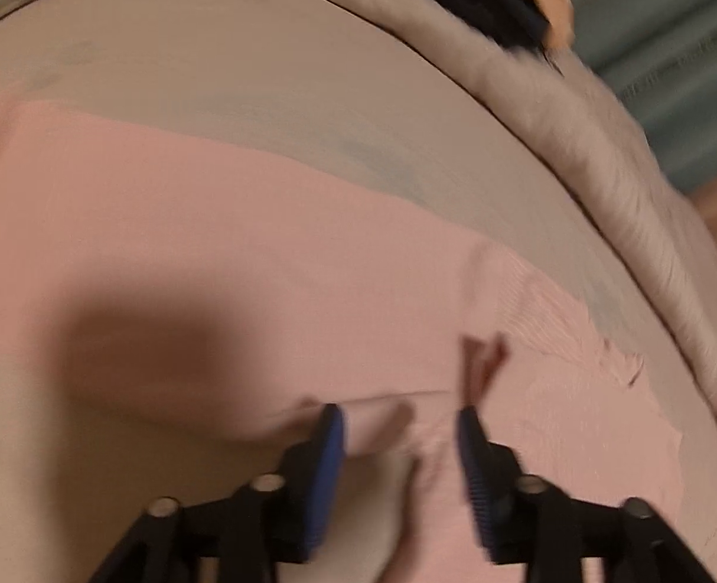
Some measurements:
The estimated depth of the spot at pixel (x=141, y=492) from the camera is 10 cm.
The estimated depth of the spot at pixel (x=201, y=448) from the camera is 12 cm.
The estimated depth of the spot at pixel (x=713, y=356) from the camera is 41 cm.
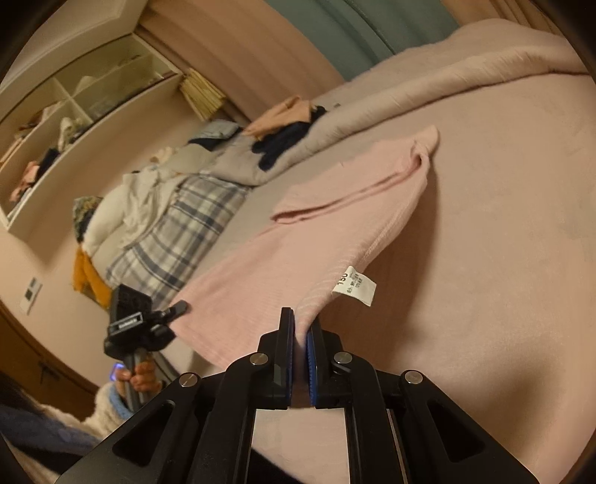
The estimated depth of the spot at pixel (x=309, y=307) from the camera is 12 cm.
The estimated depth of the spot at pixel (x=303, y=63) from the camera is 100 cm.
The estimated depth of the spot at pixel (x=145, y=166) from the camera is 113 cm.
